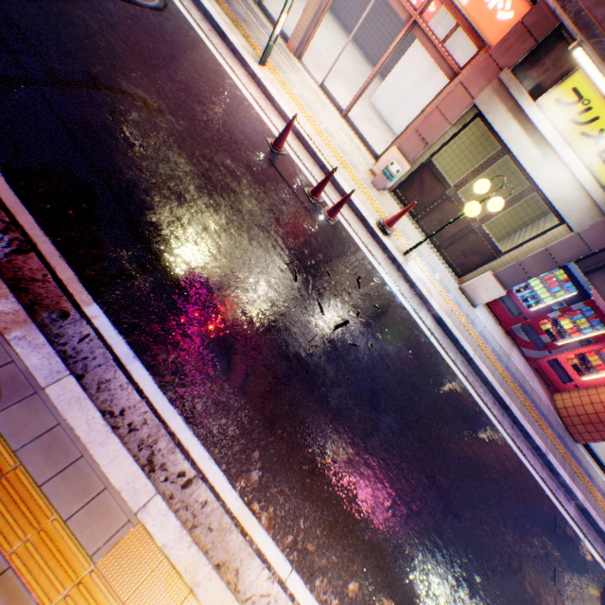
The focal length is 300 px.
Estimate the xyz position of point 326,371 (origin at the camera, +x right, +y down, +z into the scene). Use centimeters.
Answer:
(38, 109, 480)

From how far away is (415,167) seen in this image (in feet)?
25.2

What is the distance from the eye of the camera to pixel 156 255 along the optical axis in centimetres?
405

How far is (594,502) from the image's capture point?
7309mm

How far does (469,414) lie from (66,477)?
6790 millimetres

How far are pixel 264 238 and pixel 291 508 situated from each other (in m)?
3.98

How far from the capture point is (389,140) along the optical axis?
33.5 feet

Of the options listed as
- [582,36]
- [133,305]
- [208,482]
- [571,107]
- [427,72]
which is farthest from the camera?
[427,72]

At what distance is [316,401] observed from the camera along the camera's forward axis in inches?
175

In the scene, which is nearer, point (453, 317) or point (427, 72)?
point (453, 317)

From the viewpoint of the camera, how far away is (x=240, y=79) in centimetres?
705

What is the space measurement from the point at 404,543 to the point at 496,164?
9.94 m

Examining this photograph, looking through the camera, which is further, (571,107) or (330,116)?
(330,116)

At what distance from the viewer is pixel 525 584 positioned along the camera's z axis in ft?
17.0

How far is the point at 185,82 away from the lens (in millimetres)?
5926

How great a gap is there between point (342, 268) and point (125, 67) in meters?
5.21

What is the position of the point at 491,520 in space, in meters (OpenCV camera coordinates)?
(3.37, 3.89, 5.40)

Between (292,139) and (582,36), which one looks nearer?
(582,36)

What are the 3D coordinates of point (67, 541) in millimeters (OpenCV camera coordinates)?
(-1846, 1876, 2377)

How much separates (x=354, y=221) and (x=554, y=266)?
4581mm

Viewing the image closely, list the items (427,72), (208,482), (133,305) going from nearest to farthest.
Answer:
(208,482), (133,305), (427,72)

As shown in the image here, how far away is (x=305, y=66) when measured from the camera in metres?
8.91

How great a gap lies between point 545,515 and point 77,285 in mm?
9428
